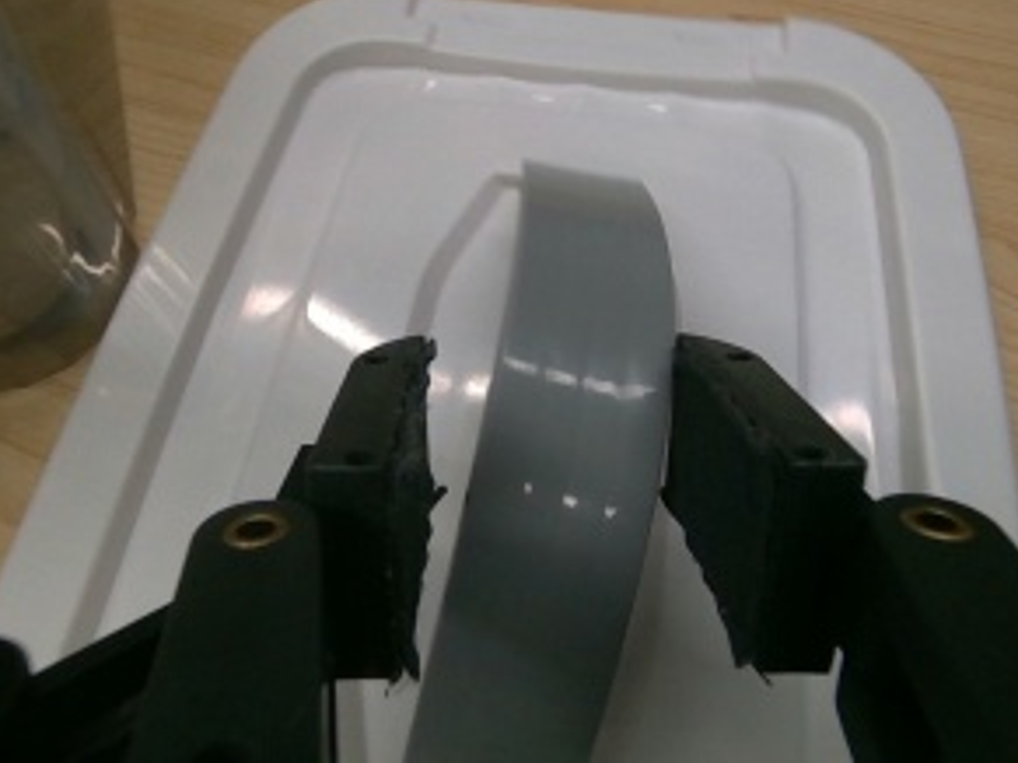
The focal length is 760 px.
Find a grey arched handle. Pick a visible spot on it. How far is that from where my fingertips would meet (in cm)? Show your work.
Where the fingertips would meet: pixel (548, 387), depth ≈ 11.2 cm
Grey arched handle: pixel (571, 411), depth ≈ 9.1 cm
Ahead = object depth − fingertip depth = 9.1 − 11.2 = -2.1 cm
Right of the fingertips ≈ 0.1 cm
Down from the fingertips ≈ 0.2 cm
Distance = √(ahead² + right² + down²) = √((-2.1)² + 0.1² + 0.2²) = 2.1 cm
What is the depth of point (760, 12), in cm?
20.3
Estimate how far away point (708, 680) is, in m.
0.131
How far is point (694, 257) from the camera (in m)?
0.169
